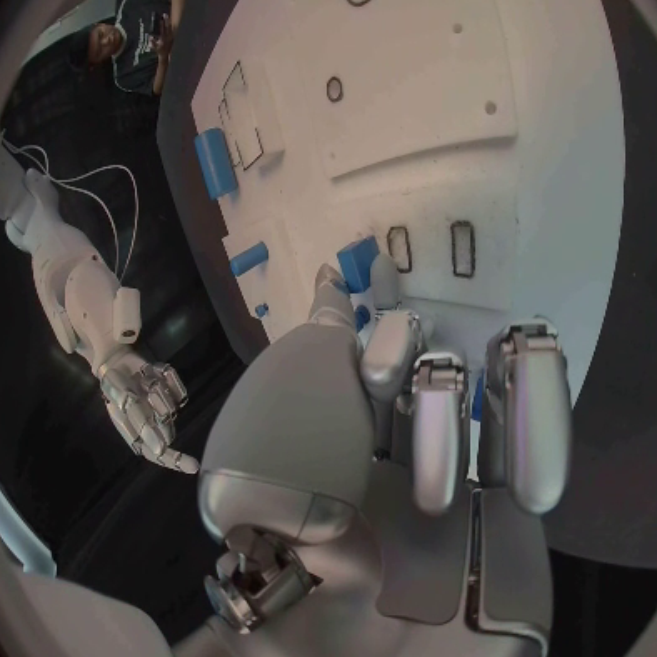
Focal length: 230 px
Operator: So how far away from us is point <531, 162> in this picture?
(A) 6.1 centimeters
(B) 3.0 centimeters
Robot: A
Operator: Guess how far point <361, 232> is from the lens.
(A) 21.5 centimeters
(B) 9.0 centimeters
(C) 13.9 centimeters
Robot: C
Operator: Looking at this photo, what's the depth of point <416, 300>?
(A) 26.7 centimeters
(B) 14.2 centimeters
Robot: B
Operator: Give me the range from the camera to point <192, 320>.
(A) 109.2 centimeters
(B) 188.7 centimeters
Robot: A
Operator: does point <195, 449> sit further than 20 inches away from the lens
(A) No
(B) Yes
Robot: B
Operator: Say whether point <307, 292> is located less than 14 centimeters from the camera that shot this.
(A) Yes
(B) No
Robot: B
